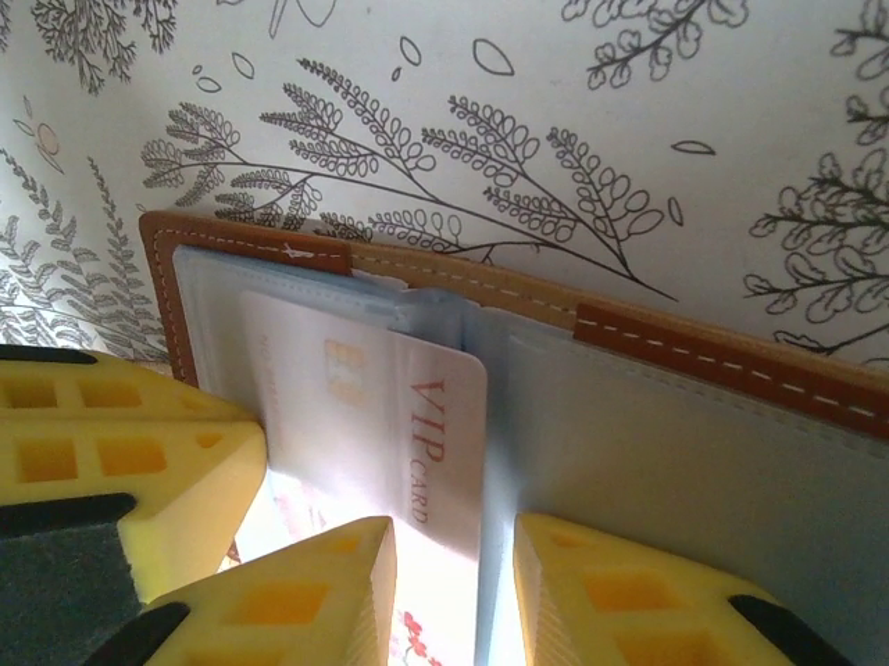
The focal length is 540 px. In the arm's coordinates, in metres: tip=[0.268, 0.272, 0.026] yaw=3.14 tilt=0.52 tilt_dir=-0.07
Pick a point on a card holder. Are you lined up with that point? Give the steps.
Card holder: at (717, 447)
Going straight down, the gripper lands at: (455, 539)
Error right in the image ~ 0.036 m
Error up in the image ~ 0.029 m
Image right, in the arm's axes = (cos(yaw), sin(yaw)) = (cos(3.14), sin(3.14)) = (-1.000, 0.002)
Image up, in the arm's axes = (-sin(yaw), cos(yaw)) = (-0.002, -1.000)
Move = error right * image right + error up * image up = 0.036 * (-1.000, 0.002) + 0.029 * (-0.002, -1.000) = (-0.036, -0.029) m
New position = tip + move = (0.268, 0.272) + (-0.036, -0.029) = (0.232, 0.243) m
Distance to move = sqrt((-0.036)**2 + (-0.029)**2) = 0.046 m
Lined up (within 0.02 m)? 0.046 >= 0.02, so no
